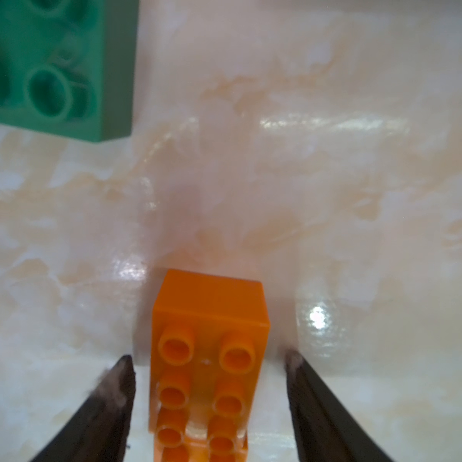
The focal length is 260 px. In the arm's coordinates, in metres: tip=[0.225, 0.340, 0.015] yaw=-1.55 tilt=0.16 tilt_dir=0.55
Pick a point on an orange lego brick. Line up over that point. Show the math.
Orange lego brick: at (208, 320)
Where the gripper would land: (207, 373)
Error right in the image ≈ 0.002 m
Error up in the image ≈ 0.036 m
Image right, in the arm's axes = (cos(yaw), sin(yaw)) = (cos(-1.55), sin(-1.55)) = (0.021, -1.000)
Image up, in the arm's axes = (-sin(yaw), cos(yaw)) = (1.000, 0.021)
Move = error right × image right + error up × image up = 0.002 × (0.021, -1.000) + 0.036 × (1.000, 0.021) = (0.036, -0.001) m
Goal = tip + move = (0.225, 0.340) + (0.036, -0.001) = (0.261, 0.339) m
Distance to move = √(0.036² + (-0.001)²) = 0.036 m
Lined up to begin with (within 0.02 m)? 0.036 ≥ 0.02, so no
